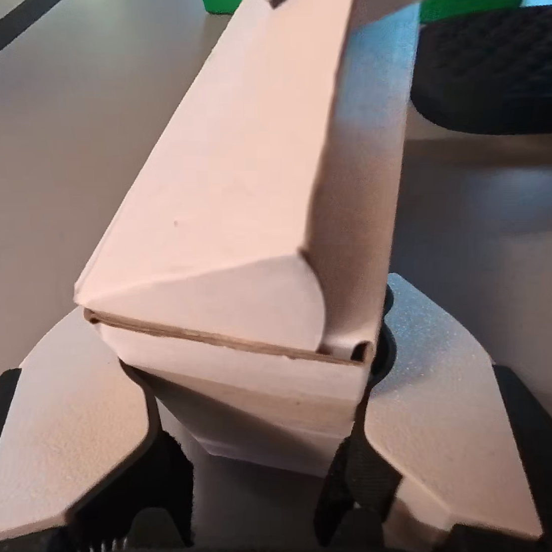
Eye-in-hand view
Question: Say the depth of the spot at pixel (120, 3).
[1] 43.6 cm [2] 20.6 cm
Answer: 1

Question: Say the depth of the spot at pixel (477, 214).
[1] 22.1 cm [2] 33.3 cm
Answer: 1

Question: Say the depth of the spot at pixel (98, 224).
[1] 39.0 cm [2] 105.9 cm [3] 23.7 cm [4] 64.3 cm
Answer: 3

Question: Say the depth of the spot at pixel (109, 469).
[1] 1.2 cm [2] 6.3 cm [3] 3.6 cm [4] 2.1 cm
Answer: 2

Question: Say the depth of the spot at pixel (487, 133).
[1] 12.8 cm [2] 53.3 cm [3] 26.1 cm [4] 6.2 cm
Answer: 3

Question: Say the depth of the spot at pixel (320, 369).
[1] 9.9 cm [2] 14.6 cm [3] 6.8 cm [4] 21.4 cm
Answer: 3

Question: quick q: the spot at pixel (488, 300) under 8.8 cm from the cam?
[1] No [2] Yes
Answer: 1

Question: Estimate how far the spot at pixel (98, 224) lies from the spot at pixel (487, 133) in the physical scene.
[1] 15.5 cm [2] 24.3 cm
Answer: 2

